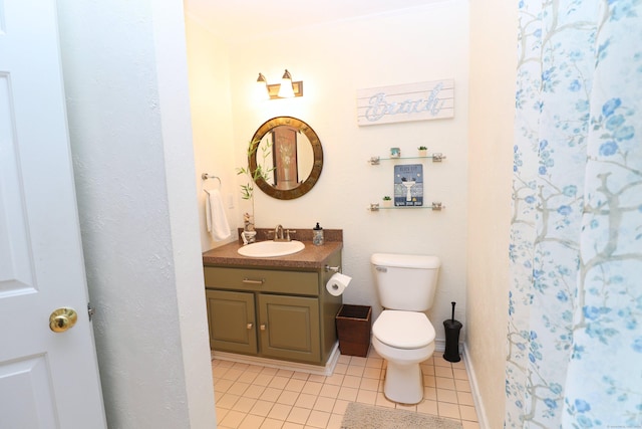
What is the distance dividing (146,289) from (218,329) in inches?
57.1

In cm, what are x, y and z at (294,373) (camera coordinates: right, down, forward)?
(-19, 113, 216)

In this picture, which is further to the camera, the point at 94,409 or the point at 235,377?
the point at 235,377

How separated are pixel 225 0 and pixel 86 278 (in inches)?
75.3

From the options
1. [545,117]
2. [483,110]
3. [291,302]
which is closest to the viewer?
[545,117]

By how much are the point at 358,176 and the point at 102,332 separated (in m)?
1.86

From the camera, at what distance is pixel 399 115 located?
2264 millimetres

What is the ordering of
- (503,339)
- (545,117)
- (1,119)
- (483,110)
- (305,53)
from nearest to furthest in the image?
(545,117) → (1,119) → (503,339) → (483,110) → (305,53)

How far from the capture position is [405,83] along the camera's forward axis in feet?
7.35

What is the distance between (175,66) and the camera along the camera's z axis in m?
0.91

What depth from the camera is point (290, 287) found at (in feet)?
6.72

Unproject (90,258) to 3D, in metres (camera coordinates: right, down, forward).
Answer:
(-0.76, 0.15, 1.01)

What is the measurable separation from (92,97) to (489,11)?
1.83 m

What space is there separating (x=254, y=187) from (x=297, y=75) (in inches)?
38.8

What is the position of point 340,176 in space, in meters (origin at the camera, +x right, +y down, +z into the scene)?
(0.16, -0.31, 2.45)

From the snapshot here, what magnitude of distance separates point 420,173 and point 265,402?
1880 millimetres

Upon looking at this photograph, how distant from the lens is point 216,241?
2420 millimetres

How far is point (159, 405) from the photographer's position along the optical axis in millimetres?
1006

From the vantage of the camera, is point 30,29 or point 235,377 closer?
point 30,29

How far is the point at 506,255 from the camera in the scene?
1262 mm

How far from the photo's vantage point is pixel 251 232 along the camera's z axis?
254cm

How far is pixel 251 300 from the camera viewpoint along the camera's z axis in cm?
213
